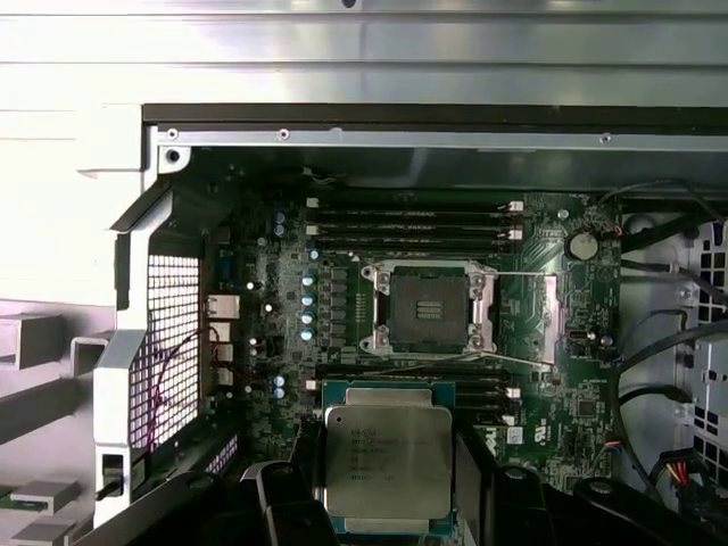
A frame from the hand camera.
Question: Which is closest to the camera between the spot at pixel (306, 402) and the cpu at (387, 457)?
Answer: the cpu at (387, 457)

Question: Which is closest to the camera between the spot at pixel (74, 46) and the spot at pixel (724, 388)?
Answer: the spot at pixel (724, 388)

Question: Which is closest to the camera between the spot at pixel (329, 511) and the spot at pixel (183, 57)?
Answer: the spot at pixel (329, 511)

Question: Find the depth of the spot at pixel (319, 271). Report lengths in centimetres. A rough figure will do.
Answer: 34 cm

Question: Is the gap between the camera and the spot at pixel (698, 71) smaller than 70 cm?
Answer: yes

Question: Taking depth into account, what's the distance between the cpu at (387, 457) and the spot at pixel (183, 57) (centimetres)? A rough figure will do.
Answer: 36 cm

